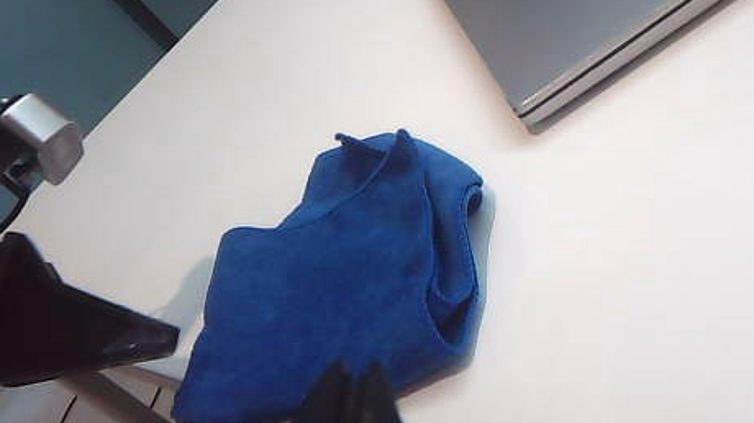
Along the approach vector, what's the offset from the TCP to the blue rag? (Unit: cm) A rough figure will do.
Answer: 19 cm
